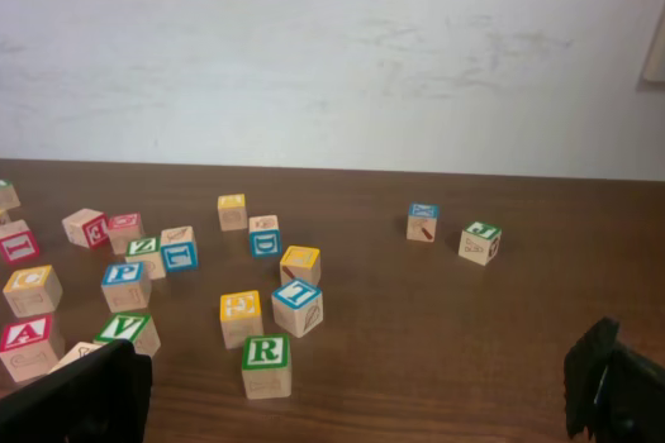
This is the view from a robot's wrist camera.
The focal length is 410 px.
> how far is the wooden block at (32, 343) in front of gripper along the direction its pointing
The axial distance from the jaws to the wooden block at (32, 343) is 5.9 inches.
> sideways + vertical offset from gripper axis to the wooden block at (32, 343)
To line the gripper up with the wooden block at (32, 343) in its own frame, it should move 8.6 inches to the left and 5.2 inches down.
